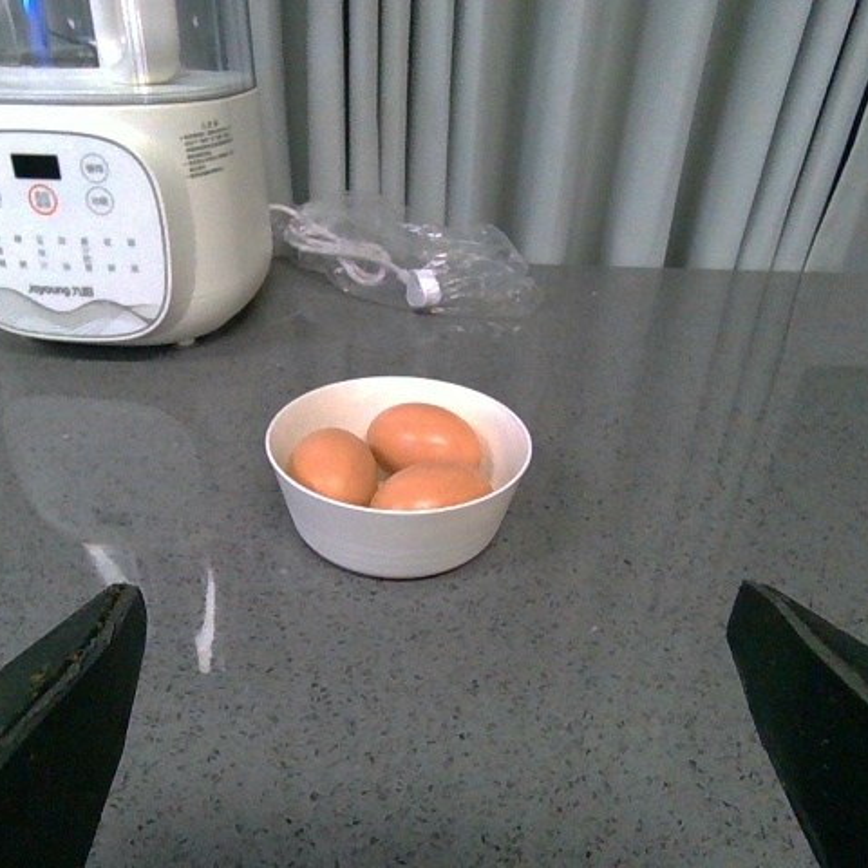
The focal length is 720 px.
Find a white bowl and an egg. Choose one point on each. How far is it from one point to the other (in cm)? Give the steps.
White bowl: pixel (386, 543), depth ≈ 28.9 cm
Egg: pixel (433, 483), depth ≈ 29.7 cm
Gap across the image ≈ 3.1 cm
Depth gap = 29.7 - 28.9 = 0.8 cm
Total distance = sqrt(gap across the image^2 + depth gap^2) = sqrt(3.1^2 + 0.8^2) = 3.2 cm
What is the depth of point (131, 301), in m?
0.464
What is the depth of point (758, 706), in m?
0.094
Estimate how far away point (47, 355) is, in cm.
51.3
